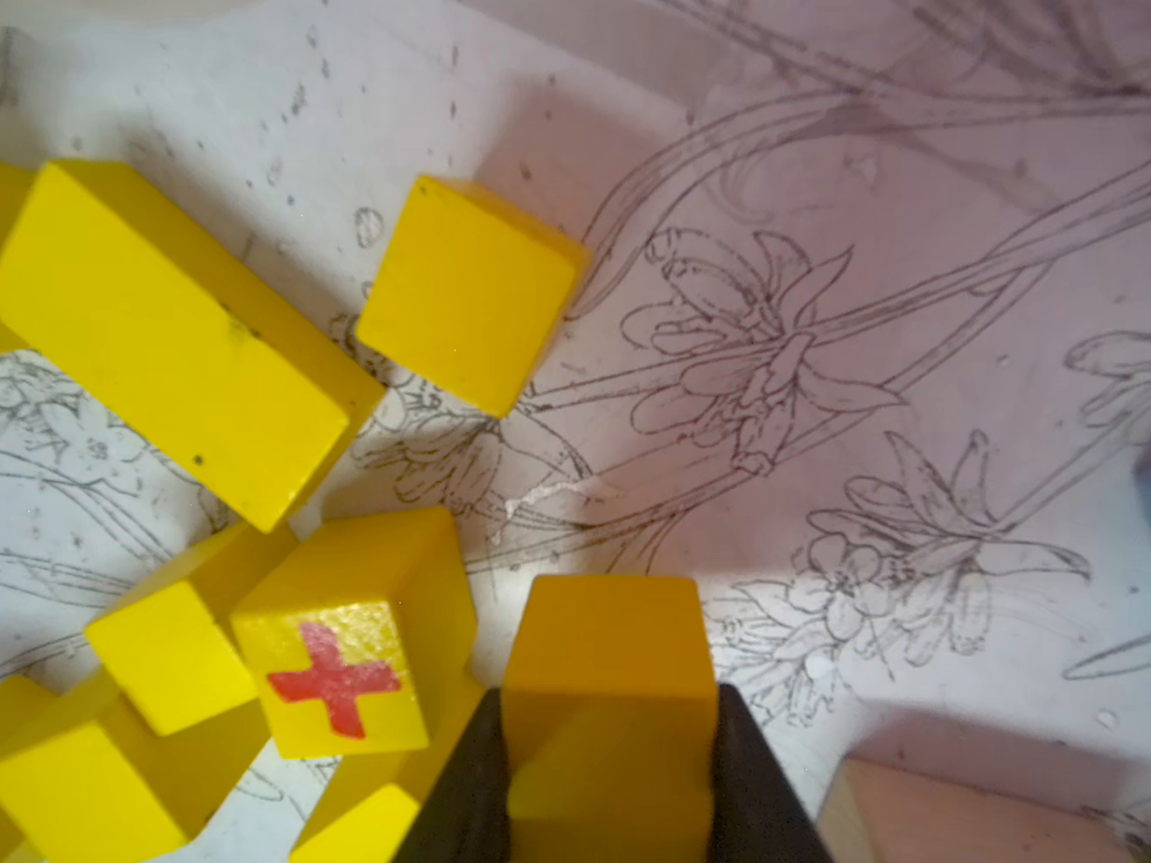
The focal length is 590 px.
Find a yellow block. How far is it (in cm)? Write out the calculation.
Position in the image: (117, 285)
Edges: (112, 410), (235, 259)
Size in the image = sqrt((235 - 112)**2 + (410 - 259)**2) = 195 px
Real size ~ 3.3 cm
Depth = focal length * real size / size in the image = 590 * 3.3 / 195 = 10.0 cm
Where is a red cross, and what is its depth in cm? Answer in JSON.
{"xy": [333, 683], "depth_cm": 9.8}
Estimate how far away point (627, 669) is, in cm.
8.6
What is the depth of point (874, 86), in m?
0.10
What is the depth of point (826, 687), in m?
0.13
